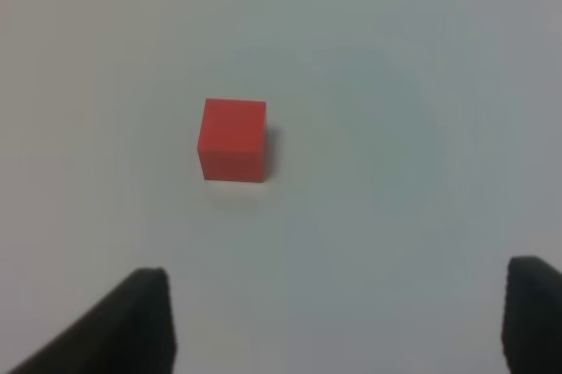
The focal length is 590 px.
Q1. will need to grip the red cube at (230, 145), how wide is it
(A) 7.1 cm
(B) 4.2 cm
A1. B

